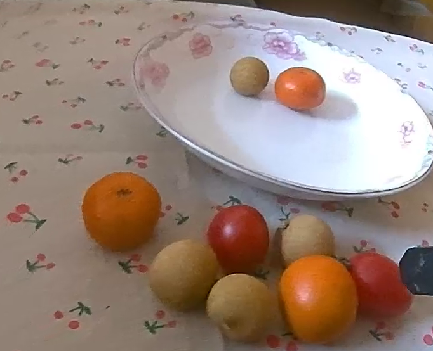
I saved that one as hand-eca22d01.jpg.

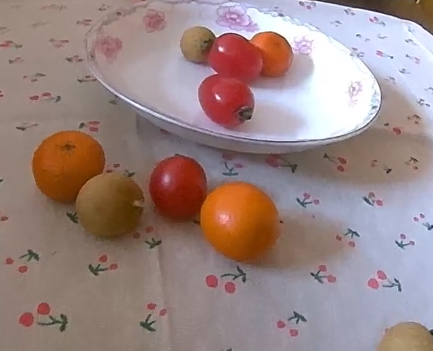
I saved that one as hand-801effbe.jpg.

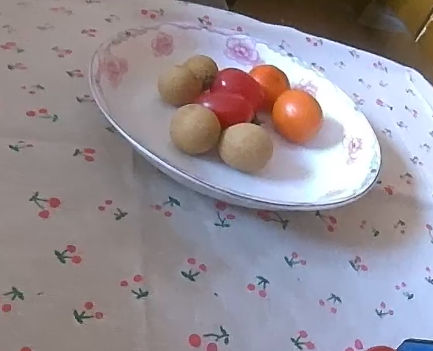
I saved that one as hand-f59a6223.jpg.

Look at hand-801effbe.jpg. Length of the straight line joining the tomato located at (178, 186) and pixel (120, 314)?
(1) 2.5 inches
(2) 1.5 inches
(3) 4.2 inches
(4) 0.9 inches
1
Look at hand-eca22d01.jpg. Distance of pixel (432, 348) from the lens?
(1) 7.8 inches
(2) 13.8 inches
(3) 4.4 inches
1
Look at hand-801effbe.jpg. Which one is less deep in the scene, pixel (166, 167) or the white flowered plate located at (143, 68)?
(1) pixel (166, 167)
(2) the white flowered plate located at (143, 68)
1
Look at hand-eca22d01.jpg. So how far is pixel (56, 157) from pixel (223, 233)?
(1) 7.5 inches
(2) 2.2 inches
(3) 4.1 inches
3
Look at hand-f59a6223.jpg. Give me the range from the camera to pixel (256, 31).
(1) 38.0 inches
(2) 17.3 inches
2
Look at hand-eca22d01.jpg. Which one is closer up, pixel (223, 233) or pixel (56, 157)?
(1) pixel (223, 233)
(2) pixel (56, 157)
1
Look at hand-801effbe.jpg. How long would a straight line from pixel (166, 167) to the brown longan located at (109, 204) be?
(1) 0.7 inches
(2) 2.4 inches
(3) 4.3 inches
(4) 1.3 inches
4
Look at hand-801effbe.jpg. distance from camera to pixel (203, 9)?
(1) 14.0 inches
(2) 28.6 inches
1
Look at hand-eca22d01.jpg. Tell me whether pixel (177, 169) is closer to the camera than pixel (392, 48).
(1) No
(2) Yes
2
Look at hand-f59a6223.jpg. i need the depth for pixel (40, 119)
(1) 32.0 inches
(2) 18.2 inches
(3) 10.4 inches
3
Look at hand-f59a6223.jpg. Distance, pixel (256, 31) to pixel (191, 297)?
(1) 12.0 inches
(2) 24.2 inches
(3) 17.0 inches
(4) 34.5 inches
1
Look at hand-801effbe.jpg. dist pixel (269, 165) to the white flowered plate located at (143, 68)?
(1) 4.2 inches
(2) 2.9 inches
1
